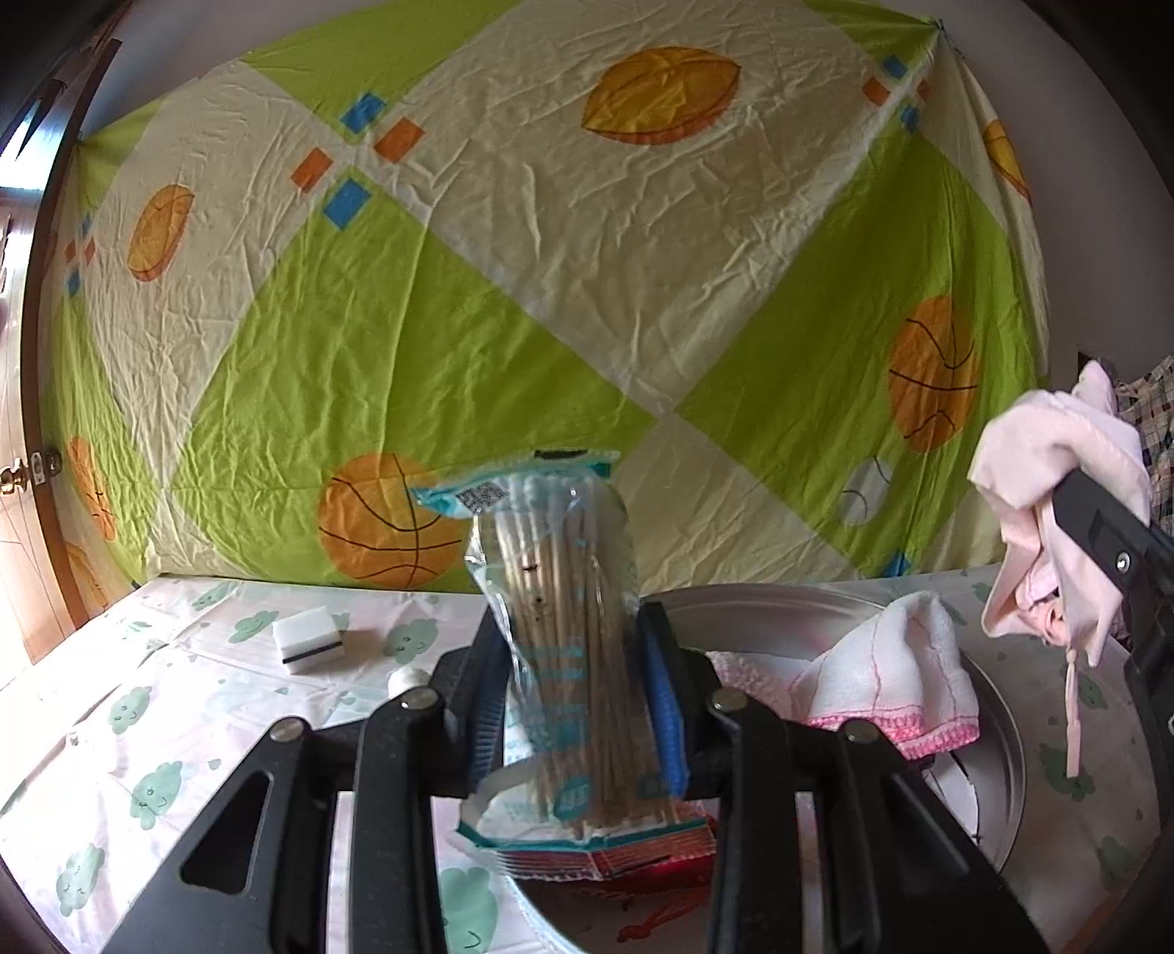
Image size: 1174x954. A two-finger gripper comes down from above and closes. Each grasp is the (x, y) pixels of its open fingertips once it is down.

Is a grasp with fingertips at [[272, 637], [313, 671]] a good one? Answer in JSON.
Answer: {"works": true}

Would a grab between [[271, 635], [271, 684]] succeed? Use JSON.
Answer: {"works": false, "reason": "slips"}

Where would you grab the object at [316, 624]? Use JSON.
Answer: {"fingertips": [[269, 658], [349, 633]]}

